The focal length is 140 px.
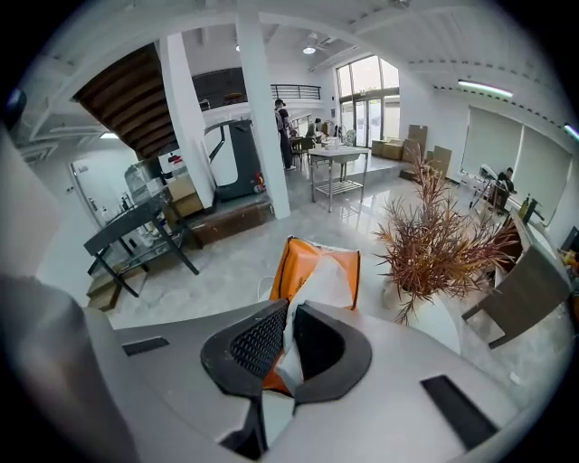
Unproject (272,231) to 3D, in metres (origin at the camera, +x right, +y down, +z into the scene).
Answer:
(-0.216, -0.039, 1.674)

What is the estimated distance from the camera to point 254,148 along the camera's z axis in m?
1.619

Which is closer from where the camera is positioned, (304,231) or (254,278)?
(254,278)

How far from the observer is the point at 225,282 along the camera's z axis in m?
1.183

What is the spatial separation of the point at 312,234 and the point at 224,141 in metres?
1.600

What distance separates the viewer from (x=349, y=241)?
1.389 m

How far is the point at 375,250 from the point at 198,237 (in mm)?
2048

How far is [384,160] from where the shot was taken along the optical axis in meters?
3.160

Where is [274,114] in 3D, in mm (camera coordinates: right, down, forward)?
(-161, -1234, 1133)

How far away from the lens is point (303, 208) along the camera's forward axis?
1.993m

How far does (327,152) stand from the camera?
150.1cm

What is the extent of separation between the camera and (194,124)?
1465mm

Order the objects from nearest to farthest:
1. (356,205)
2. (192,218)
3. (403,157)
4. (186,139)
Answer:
(186,139) → (192,218) → (356,205) → (403,157)

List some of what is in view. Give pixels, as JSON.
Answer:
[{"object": "white tissue", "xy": [318, 281]}]

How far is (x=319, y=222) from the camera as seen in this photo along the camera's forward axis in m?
1.704

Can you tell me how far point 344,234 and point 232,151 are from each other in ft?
5.657

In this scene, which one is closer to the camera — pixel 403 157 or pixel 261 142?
pixel 261 142

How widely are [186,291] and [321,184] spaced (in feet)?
7.333
